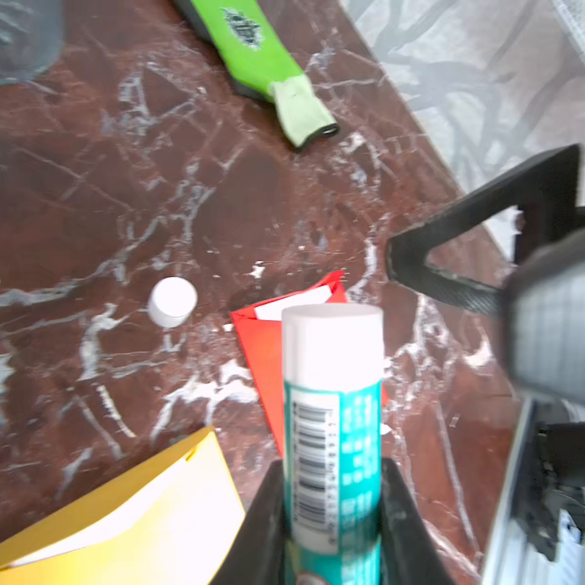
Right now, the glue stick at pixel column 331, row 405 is 4.2 centimeters from the gripper tips.
